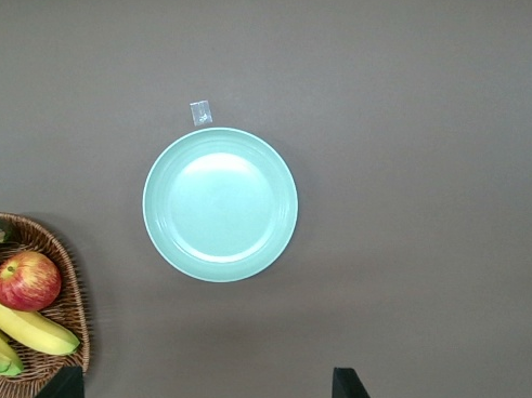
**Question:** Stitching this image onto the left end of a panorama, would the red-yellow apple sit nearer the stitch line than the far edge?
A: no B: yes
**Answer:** A

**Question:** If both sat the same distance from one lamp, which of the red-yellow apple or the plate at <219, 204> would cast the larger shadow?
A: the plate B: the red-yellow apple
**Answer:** A

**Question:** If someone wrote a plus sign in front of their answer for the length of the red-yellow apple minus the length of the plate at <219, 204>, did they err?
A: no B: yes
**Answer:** B

